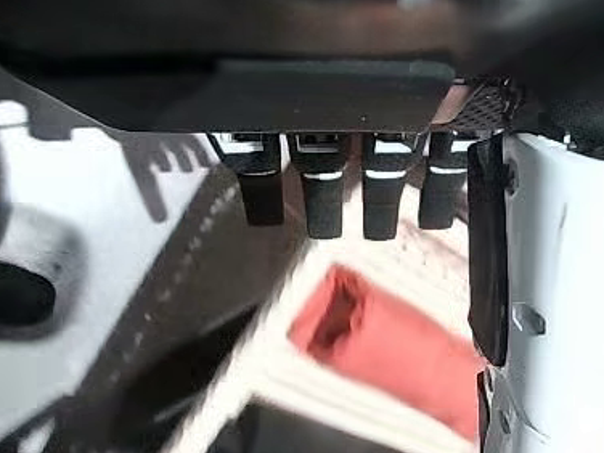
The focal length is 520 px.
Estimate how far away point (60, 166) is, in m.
0.55
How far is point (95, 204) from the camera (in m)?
0.58
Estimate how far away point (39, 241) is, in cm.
56.3
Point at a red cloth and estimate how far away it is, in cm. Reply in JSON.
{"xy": [354, 326], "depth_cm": 32.9}
